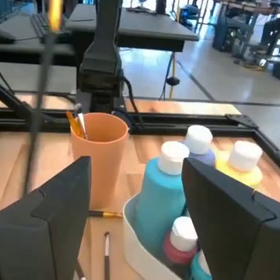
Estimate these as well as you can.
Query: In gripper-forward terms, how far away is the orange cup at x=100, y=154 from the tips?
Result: The fingertips would draw level with the orange cup at x=100, y=154 after a forward move of 19.6 centimeters.
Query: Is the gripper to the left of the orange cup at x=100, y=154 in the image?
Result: no
